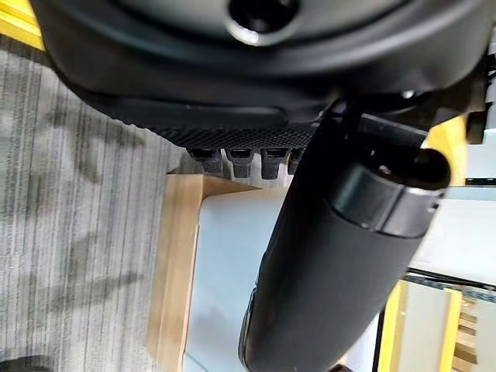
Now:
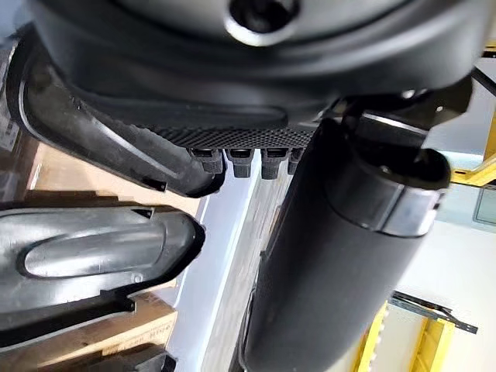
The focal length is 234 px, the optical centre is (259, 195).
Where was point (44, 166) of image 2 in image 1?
hidden
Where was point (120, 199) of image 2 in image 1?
hidden
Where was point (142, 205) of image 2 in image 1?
hidden
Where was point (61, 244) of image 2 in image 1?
hidden
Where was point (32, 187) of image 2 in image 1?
hidden
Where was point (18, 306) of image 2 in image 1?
hidden
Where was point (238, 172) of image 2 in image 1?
on the gripper
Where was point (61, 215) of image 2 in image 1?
hidden
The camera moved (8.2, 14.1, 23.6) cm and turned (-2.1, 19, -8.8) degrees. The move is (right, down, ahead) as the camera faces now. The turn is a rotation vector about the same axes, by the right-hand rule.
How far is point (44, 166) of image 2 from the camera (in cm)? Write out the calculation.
Match in image 1: hidden, so can't triangulate
Estimated depth ≈ 24.9 cm
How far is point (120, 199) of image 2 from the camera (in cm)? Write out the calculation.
Match in image 1: hidden, so can't triangulate
Estimated depth ≈ 31.8 cm
